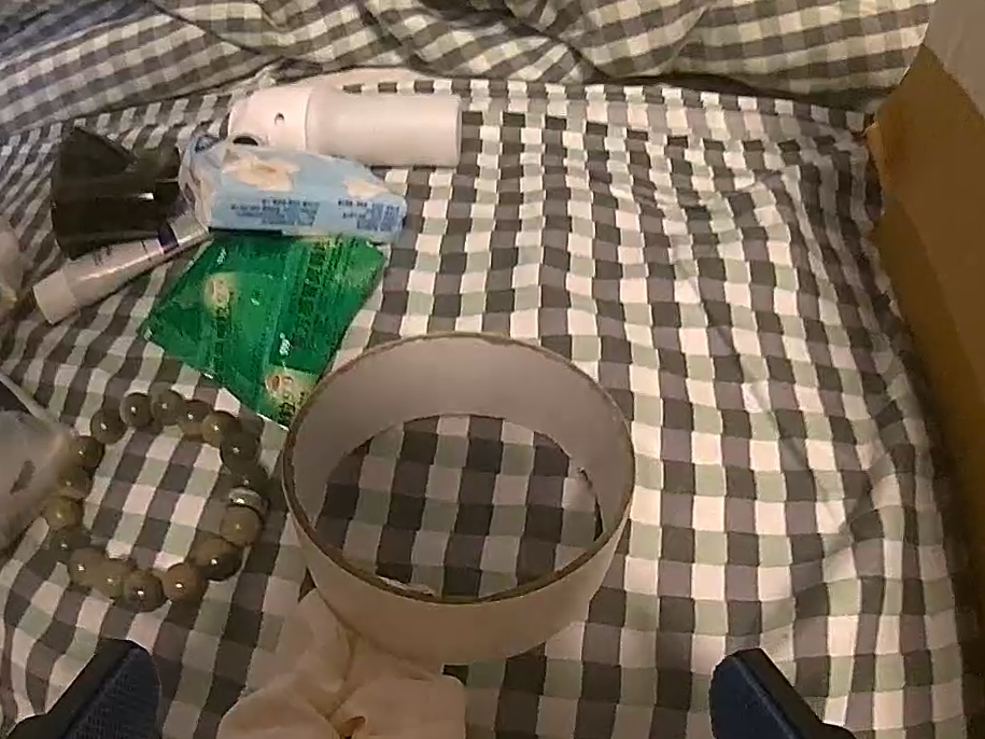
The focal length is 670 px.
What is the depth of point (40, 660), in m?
0.162
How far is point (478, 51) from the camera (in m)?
0.294
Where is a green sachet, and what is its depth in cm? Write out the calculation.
Position in the image: (262, 308)
Edges: (213, 377), (306, 238)
Apparent size = sqrt((306 - 213)**2 + (377 - 238)**2) = 167 px
True size ~ 5.5 cm
Depth = focal length * true size / apparent size = 670 * 5.5 / 167 = 22.1 cm
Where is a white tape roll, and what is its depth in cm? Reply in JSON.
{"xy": [423, 377], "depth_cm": 18.4}
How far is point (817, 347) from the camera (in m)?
0.195
